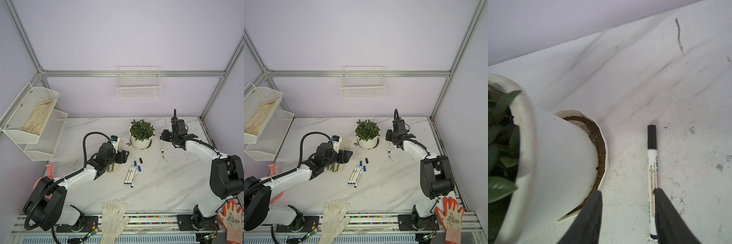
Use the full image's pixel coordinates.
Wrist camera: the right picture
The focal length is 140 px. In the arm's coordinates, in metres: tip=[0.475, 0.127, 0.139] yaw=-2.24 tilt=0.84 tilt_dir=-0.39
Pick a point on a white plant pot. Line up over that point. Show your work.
White plant pot: pixel (560, 158)
Where the gripper would land: (647, 181)
Error right in the image: about -0.069 m
Error up in the image: about 0.026 m
Image right, in the arm's axes = (cos(yaw), sin(yaw)) = (cos(-2.24), sin(-2.24)) = (-0.620, -0.784)
Image up, in the arm's axes = (-sin(yaw), cos(yaw)) = (0.784, -0.620)
Move = error right * image right + error up * image up = -0.069 * (-0.620, -0.784) + 0.026 * (0.784, -0.620) = (0.063, 0.038) m
Target = tip + move = (0.475, 0.127) + (0.063, 0.038) = (0.538, 0.165) m
Distance to move = sqrt(0.063^2 + 0.038^2) = 0.074 m
Lined up already (within 0.02 m)? 0.074 >= 0.02, so no
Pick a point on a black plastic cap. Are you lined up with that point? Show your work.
Black plastic cap: pixel (651, 137)
Where the gripper would land: (647, 181)
Error right in the image: about 0.010 m
Error up in the image: about 0.056 m
Image right, in the arm's axes = (cos(yaw), sin(yaw)) = (cos(-2.24), sin(-2.24)) = (-0.620, -0.784)
Image up, in the arm's axes = (-sin(yaw), cos(yaw)) = (0.784, -0.620)
Move = error right * image right + error up * image up = 0.010 * (-0.620, -0.784) + 0.056 * (0.784, -0.620) = (0.038, -0.043) m
Target = tip + move = (0.475, 0.127) + (0.038, -0.043) = (0.513, 0.084) m
Distance to move = sqrt(0.038^2 + (-0.043)^2) = 0.057 m
Lined up (within 0.02 m)? 0.057 >= 0.02, so no
